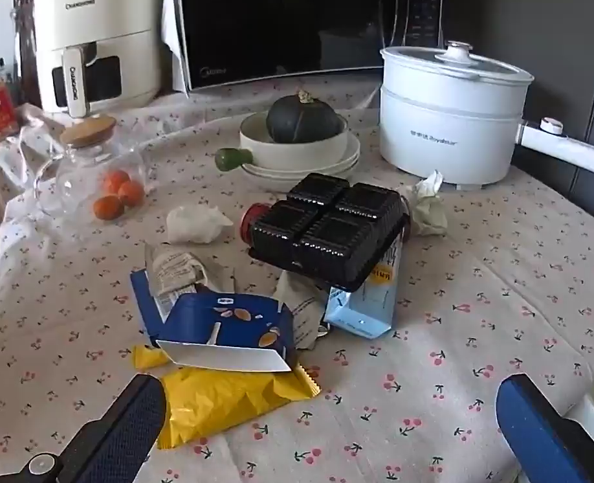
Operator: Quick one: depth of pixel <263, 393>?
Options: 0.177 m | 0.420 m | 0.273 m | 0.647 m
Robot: 0.273 m
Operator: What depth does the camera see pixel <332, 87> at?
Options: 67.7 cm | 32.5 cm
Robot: 67.7 cm
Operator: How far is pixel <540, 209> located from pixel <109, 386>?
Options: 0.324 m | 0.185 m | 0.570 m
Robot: 0.570 m
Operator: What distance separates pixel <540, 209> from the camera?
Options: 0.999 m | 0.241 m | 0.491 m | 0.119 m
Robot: 0.491 m
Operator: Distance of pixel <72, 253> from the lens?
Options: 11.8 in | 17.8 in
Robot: 17.8 in
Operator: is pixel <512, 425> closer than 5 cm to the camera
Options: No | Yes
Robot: No
